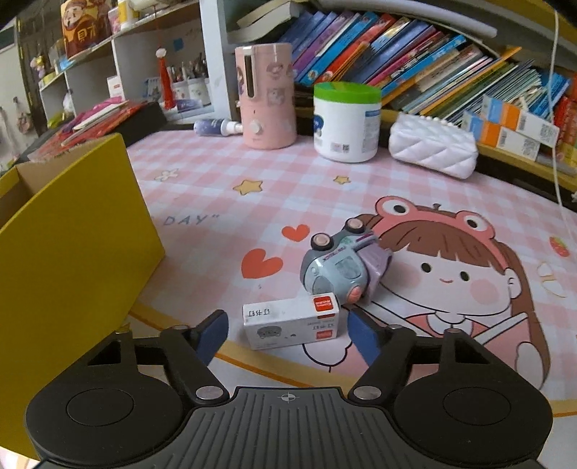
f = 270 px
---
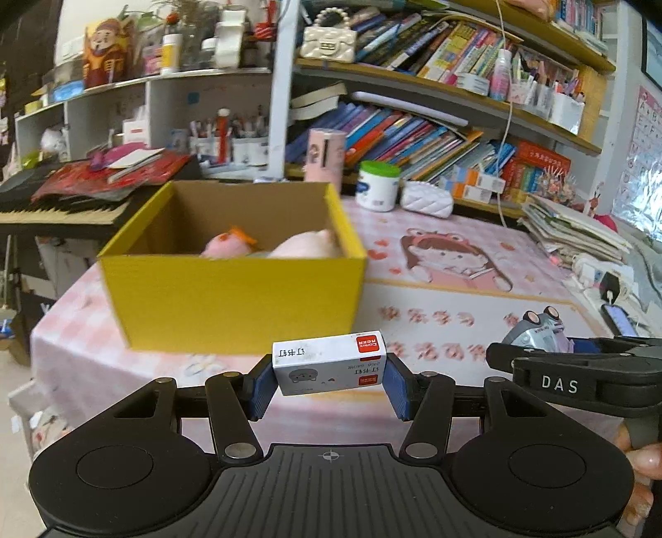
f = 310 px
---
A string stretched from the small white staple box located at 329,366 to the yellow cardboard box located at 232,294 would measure 149 mm.
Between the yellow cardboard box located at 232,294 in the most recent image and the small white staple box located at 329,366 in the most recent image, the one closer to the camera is the small white staple box.
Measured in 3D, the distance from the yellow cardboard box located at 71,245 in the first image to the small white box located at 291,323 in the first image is 141 mm.
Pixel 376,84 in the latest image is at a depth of 689 mm.
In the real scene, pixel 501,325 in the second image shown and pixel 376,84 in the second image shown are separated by 670 mm, point to point.
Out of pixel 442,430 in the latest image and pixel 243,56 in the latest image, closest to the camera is pixel 442,430 in the latest image.
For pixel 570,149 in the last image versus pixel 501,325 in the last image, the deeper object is pixel 570,149 in the last image.
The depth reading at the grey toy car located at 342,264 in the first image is 161 mm.
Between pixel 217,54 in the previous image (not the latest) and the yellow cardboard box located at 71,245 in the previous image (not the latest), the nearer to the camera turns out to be the yellow cardboard box located at 71,245 in the previous image (not the latest).
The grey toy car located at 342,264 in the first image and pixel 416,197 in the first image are 177 mm apart.
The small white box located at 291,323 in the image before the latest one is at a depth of 145 mm.
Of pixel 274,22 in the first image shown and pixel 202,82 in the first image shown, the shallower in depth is pixel 274,22 in the first image shown.
